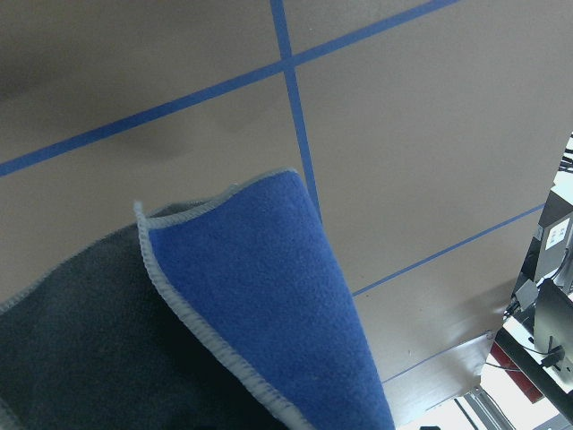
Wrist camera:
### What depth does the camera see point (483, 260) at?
29.3 in

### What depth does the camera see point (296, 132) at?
16.0 in

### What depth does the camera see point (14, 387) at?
7.0 in

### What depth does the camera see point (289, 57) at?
14.0 in

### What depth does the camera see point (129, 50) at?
11.9 in

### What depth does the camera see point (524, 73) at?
18.9 in

